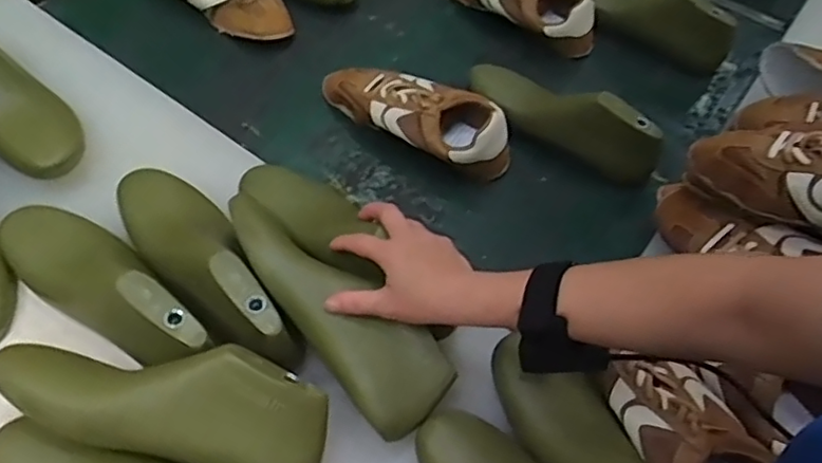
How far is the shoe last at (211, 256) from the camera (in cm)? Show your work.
Edges: (129, 173), (295, 368)
Physical size across the view ~ 22.8 cm
Size in pixels = sqrt((295 - 129)**2 + (368 - 173)**2) = 256 px
Focal length ~ 640 px
Depth = focal length * physical size / size in pixels = 640 * 22.8 / 256 = 57.0 cm
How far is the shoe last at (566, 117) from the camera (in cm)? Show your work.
Edges: (472, 67), (657, 165)
Physical size across the view ~ 26.4 cm
Size in pixels = sqrt((657 - 472)**2 + (165 - 67)**2) = 209 px
Depth = focal length * physical size / size in pixels = 640 * 26.4 / 209 = 80.8 cm
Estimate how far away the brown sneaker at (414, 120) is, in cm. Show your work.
Edges: (327, 75), (510, 162)
Physical size across the view ~ 25.2 cm
Size in pixels = sqrt((510 - 327)**2 + (162 - 75)**2) = 203 px
Depth = focal length * physical size / size in pixels = 640 * 25.2 / 203 = 79.4 cm
